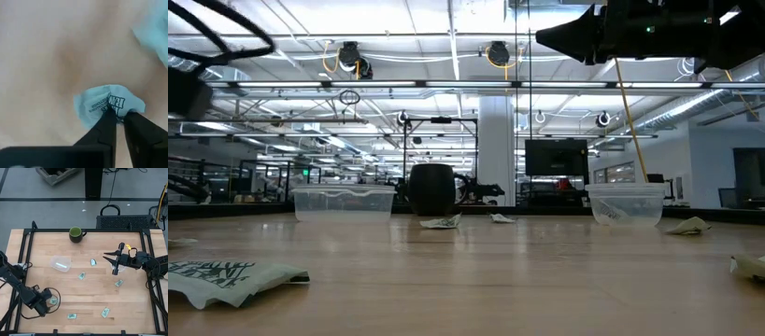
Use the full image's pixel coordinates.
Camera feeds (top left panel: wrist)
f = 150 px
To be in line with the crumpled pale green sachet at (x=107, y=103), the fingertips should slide 8 mm to the left.
